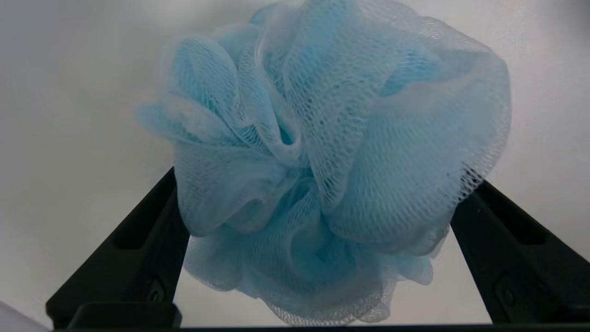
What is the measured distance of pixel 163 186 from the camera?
9.5 cm

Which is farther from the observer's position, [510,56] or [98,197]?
[98,197]

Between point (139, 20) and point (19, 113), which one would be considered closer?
point (139, 20)

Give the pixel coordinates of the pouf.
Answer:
[323, 174]

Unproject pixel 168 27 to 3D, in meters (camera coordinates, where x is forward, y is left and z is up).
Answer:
(0.162, 0.069, 0.077)

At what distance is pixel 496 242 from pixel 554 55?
142 millimetres

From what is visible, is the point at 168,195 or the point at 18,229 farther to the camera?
the point at 18,229

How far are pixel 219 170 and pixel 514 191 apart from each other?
206 mm

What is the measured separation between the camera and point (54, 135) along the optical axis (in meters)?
0.19

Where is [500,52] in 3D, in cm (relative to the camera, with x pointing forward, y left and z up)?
(16.0, -11.2, 6.3)

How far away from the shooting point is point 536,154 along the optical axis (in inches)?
7.32

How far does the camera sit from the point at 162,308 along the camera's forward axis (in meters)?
0.06

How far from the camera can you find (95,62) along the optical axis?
172 millimetres

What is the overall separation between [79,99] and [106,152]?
0.120ft

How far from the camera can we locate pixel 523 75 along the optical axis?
0.17m

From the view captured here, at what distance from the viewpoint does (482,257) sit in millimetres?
88

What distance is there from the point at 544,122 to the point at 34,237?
37.2cm

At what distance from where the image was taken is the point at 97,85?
0.585 ft
